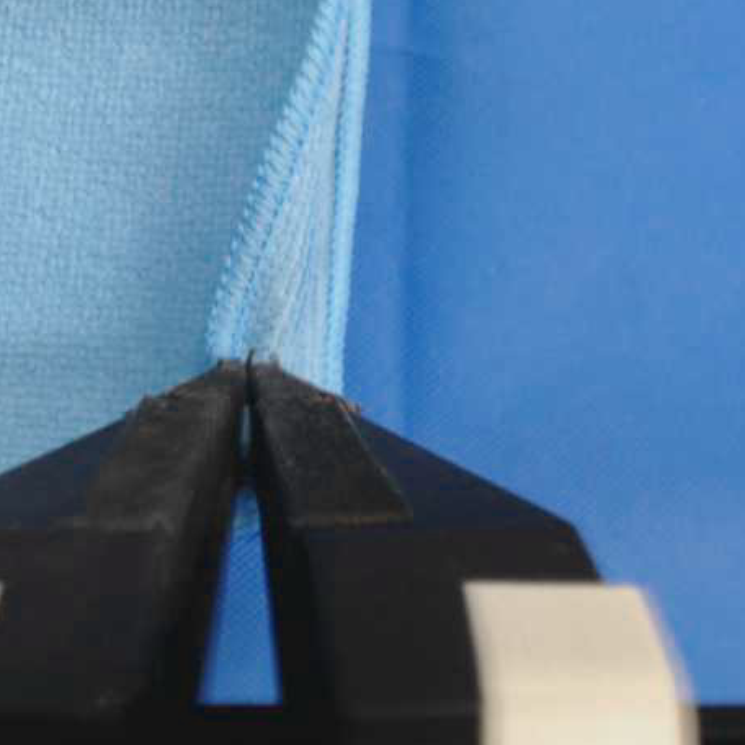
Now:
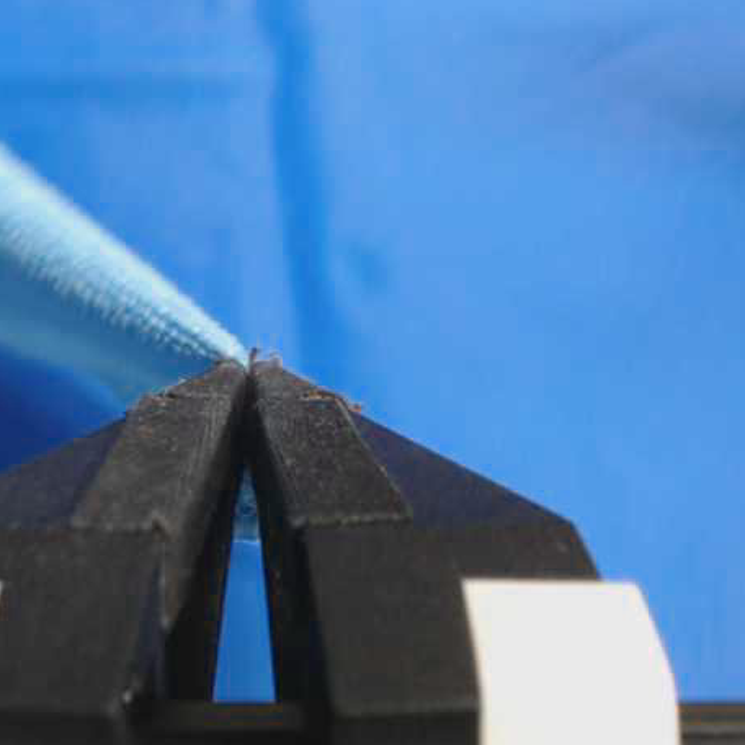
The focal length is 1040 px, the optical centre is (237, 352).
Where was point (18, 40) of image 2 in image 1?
out of view
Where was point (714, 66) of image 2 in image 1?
out of view
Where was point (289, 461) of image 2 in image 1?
on the gripper
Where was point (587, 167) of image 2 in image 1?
out of view
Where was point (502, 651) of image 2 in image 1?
on the gripper
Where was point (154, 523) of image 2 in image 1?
on the gripper
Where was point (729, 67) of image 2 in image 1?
out of view
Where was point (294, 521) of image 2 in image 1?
on the gripper
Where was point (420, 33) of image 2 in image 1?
out of view
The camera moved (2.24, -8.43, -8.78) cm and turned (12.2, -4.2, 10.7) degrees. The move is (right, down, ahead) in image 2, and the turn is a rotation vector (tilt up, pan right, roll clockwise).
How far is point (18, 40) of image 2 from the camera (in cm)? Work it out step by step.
Match in image 1: out of view, so can't triangulate
Depth by eye ≈ 35.5 cm
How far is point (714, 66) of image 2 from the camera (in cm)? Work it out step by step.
Match in image 1: out of view, so can't triangulate
Depth by eye ≈ 35.8 cm
